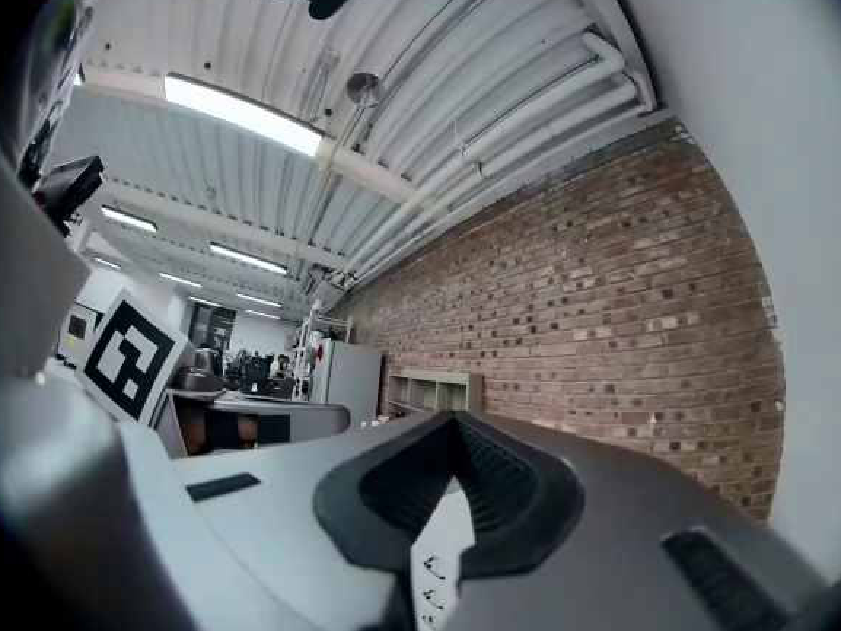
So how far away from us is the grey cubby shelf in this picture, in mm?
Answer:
1471
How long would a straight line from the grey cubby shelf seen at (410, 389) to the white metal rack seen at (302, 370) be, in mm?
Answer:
1954
